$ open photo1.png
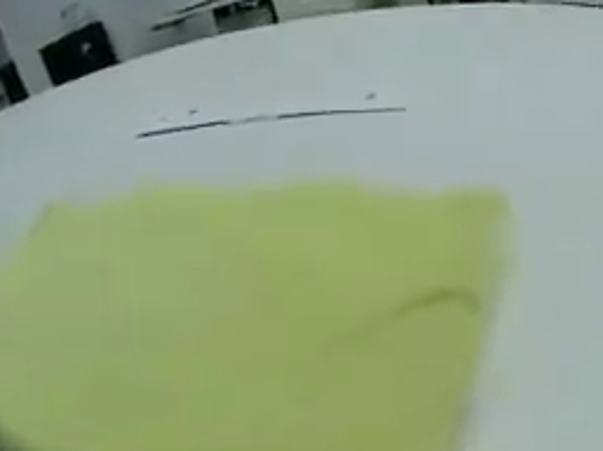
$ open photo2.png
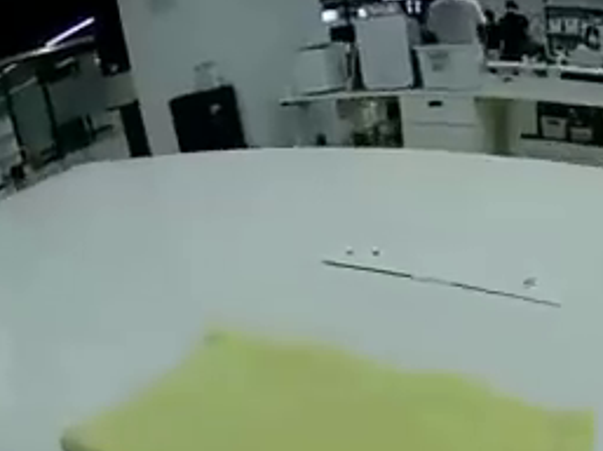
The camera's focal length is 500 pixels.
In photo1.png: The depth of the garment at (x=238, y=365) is 19 centimetres.
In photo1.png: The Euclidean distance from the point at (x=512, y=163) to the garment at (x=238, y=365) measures 21 centimetres.
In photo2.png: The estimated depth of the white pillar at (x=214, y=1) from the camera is 287 centimetres.
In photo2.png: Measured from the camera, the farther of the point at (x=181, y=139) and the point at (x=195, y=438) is the point at (x=181, y=139).
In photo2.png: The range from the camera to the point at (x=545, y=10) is 548 centimetres.
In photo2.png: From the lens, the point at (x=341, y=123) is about 330 centimetres away.
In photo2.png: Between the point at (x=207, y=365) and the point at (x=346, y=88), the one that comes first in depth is the point at (x=207, y=365).
